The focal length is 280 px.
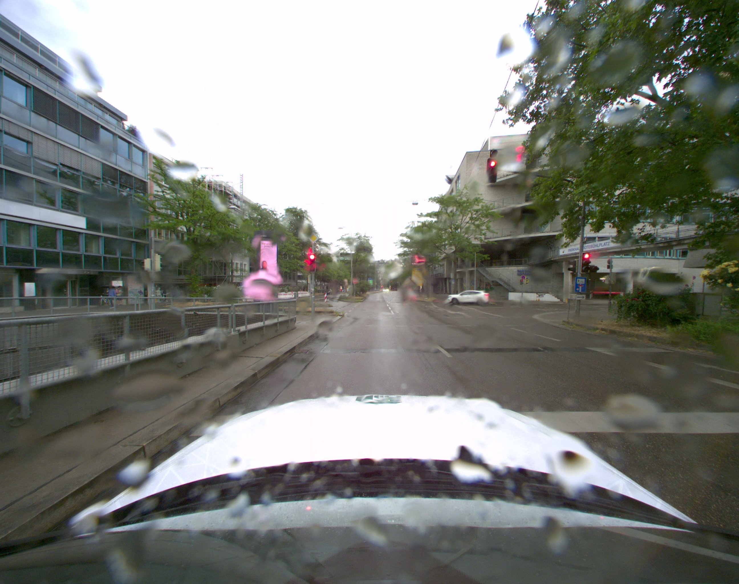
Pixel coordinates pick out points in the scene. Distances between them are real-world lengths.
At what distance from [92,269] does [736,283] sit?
36131 millimetres

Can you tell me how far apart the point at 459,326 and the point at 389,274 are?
99.8ft

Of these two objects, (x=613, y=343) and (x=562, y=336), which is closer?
(x=613, y=343)

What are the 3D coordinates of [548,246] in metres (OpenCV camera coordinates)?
(24.26, -6.02, 38.68)

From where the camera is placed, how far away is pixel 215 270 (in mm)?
39477

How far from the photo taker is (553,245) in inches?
1469

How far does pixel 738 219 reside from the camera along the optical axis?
12797mm

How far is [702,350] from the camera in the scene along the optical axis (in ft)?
22.3

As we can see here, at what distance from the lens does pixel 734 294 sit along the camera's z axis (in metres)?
7.12

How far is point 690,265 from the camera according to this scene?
65.8 ft

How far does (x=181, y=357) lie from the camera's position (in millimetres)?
4476

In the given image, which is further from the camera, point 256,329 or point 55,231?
point 55,231

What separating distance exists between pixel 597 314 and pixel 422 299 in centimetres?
2204

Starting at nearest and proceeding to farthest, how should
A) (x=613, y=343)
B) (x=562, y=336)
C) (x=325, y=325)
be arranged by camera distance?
(x=613, y=343) → (x=562, y=336) → (x=325, y=325)

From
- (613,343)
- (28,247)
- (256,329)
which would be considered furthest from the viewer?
(28,247)

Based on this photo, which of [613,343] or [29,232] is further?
[29,232]

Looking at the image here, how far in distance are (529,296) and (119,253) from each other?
147 feet

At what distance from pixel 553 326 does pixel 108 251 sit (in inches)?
1543

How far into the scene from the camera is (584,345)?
7.58 metres

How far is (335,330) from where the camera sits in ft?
35.6

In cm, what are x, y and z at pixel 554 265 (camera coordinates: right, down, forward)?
(2362, -319, 3641)

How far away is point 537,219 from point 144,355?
17.0 m

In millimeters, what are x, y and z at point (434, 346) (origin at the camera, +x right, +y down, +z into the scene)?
(1647, 1529, 7581)
